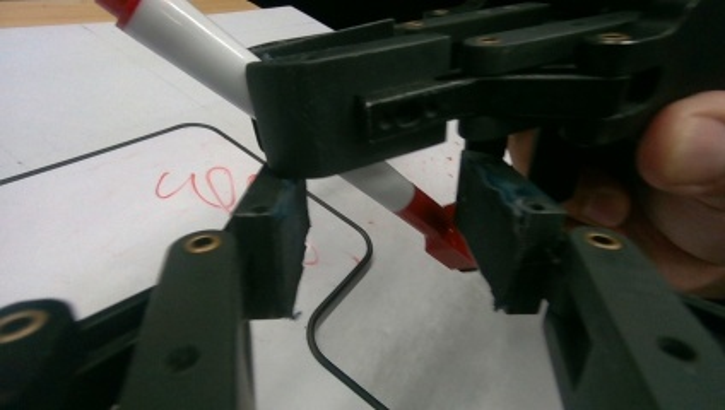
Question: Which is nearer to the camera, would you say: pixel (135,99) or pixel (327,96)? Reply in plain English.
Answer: Pixel (327,96), I think.

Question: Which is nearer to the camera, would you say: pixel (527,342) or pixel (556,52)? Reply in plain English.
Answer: Pixel (556,52), I think.

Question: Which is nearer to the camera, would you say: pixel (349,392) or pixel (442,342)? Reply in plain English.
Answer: Pixel (349,392), I think.

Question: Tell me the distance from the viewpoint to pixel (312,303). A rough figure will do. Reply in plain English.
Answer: About 18 centimeters.

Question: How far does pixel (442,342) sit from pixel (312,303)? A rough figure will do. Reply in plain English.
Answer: It's about 7 centimeters.

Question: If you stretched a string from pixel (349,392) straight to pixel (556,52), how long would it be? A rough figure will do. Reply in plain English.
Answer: Estimated: 15 centimeters.

